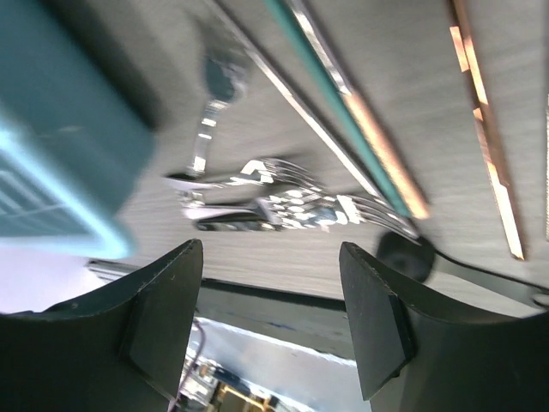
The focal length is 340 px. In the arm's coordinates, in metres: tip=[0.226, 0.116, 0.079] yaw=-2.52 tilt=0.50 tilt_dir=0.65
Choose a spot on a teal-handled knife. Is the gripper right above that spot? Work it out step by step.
Teal-handled knife: pixel (334, 94)
Spot straight below the gripper: (329, 154)
Offset right in the picture ≈ 0.000 m
Offset up in the picture ≈ 0.041 m
Picture right, in the arm's axes = (cos(yaw), sin(yaw)) = (cos(-2.52), sin(-2.52)) = (-0.813, -0.582)
Picture up, in the arm's axes = (-sin(yaw), cos(yaw)) = (0.582, -0.813)
Move = offset right × picture right + offset up × picture up = 0.000 × (-0.813, -0.582) + 0.041 × (0.582, -0.813) = (0.024, -0.033) m
Target = tip + move = (0.226, 0.116) + (0.024, -0.033) = (0.250, 0.083) m
Distance to move = √(0.024² + (-0.033)²) = 0.041 m
Lined up (within 0.02 m)? 0.041 ≥ 0.02, so no
